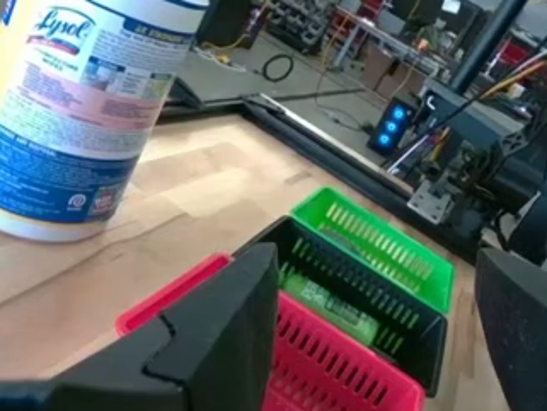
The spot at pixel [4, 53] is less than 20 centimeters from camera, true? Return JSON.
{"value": false}

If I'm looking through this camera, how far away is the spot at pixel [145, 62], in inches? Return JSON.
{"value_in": 12.1}

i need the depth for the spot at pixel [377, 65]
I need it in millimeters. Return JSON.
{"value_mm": 4309}

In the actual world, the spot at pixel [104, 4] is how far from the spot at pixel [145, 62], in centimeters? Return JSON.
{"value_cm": 3.7}

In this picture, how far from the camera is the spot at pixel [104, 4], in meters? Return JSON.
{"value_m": 0.285}

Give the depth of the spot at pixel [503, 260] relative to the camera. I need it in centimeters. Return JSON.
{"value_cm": 9.4}

